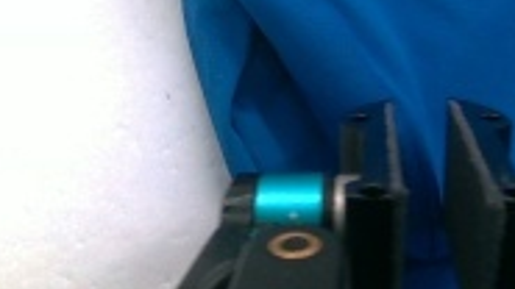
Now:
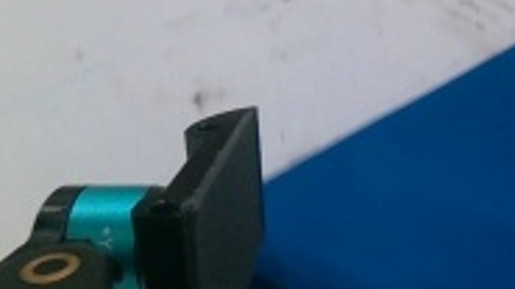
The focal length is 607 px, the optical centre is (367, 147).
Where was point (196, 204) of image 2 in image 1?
on the gripper
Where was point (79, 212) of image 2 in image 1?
on the gripper
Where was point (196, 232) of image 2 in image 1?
on the gripper
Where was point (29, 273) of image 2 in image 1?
on the gripper
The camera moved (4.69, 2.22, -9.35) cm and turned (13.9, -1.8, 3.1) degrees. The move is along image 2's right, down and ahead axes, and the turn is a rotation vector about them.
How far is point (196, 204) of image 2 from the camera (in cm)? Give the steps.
Same point in image 1: it moves with the camera, so can't triangulate
Estimated depth: about 7.9 cm
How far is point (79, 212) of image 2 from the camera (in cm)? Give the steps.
Same point in image 1: it moves with the camera, so can't triangulate
Estimated depth: about 8.3 cm
